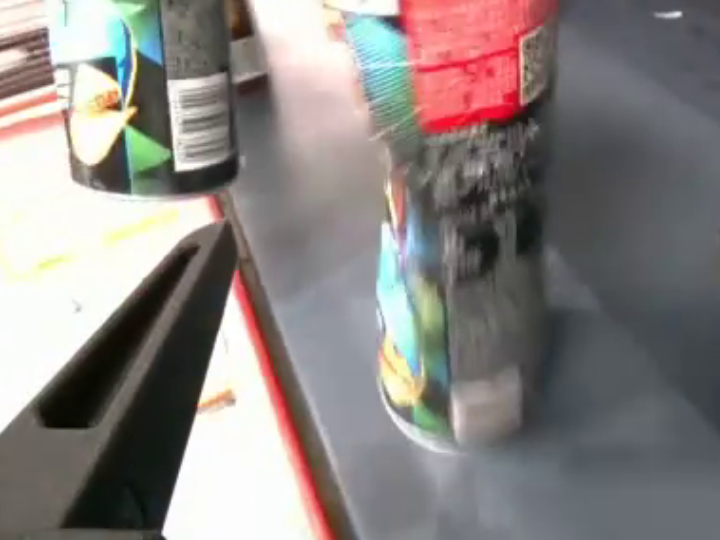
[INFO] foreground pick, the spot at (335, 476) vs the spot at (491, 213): The spot at (491, 213)
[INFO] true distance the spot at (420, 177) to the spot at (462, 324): 5.4 cm
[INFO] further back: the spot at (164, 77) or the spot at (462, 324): The spot at (164, 77)
